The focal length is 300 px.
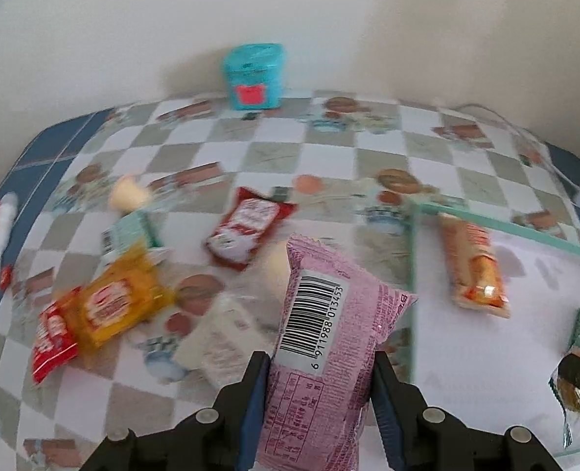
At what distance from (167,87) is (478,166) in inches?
20.70

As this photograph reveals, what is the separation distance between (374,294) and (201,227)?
0.226 meters

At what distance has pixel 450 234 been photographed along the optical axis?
0.849ft

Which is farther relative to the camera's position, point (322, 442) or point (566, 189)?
point (566, 189)

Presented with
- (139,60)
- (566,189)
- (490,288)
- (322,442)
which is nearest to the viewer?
(322,442)

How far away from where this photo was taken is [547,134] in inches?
15.87

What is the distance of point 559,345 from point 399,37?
45.6 cm

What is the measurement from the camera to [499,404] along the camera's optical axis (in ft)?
0.579

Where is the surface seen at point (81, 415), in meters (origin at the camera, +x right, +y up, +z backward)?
(-0.196, -0.150, -0.187)

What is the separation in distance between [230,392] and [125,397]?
0.189 meters

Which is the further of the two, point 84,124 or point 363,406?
point 84,124

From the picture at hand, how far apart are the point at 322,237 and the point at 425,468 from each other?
238 mm

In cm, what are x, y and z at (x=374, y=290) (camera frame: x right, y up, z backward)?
(3.3, -2.1, -11.4)

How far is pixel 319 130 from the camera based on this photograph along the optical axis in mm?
388

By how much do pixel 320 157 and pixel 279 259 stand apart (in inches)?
6.84

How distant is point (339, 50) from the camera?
15.71 inches

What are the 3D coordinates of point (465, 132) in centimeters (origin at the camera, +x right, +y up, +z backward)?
(26.3, 17.1, -39.1)

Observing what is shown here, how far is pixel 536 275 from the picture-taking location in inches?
9.69

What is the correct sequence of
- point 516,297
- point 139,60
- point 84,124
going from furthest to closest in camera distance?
point 84,124, point 139,60, point 516,297

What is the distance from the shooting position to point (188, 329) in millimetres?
235

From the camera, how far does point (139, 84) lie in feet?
1.536

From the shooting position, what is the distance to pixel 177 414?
0.632ft
